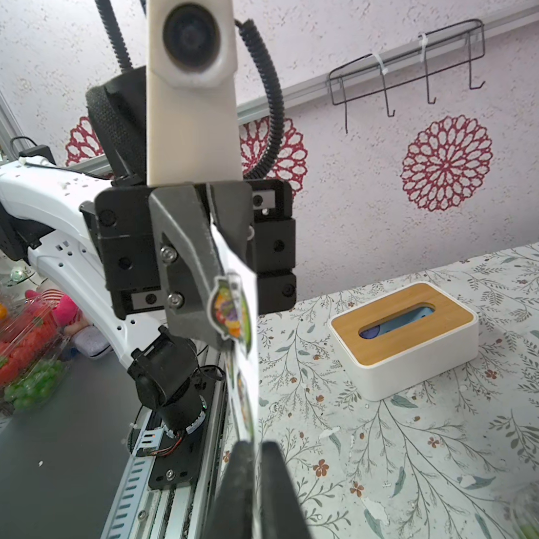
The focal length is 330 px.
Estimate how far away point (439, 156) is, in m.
0.642
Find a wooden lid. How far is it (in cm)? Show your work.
Pixel: (403, 333)
Edges: (345, 345), (451, 299)
Span in the image = √((451 - 345)² + (345 - 299)²) = 116 px
Actual span ≈ 17.0 cm
Distance = focal length × actual span / span in the image = 330 × 17.0 / 116 = 48.4 cm
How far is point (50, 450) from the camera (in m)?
0.569
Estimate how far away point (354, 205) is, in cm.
69.1
